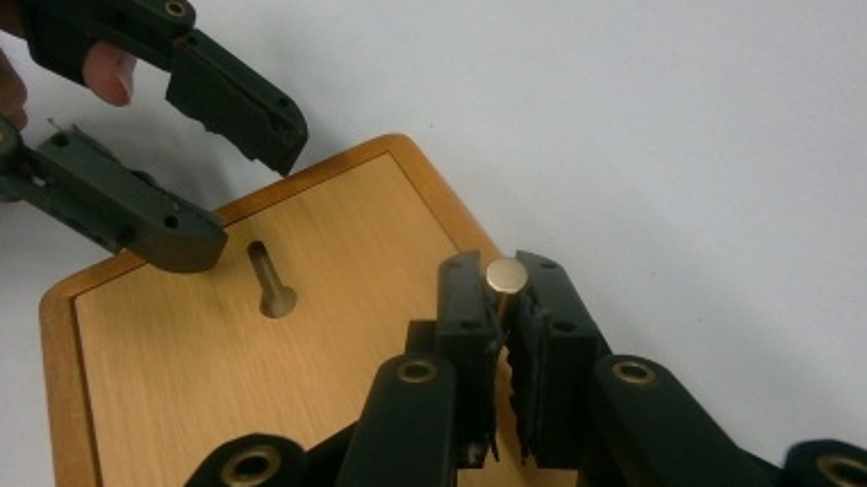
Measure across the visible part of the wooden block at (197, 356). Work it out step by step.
Actual span ~ 12.5 cm
Edges: (53, 442), (461, 202)
Span in the image = sqrt((461 - 53)**2 + (442 - 202)**2) = 473 px
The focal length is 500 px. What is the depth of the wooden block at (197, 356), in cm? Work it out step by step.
Distance from the camera = focal length * actual span / span in the image = 500 * 12.5 / 473 = 13.2 cm
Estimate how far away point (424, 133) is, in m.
0.194
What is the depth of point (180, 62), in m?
0.131
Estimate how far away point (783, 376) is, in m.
0.135
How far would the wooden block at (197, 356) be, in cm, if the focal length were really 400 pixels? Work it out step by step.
Distance from the camera = focal length * actual span / span in the image = 400 * 12.5 / 473 = 10.6 cm
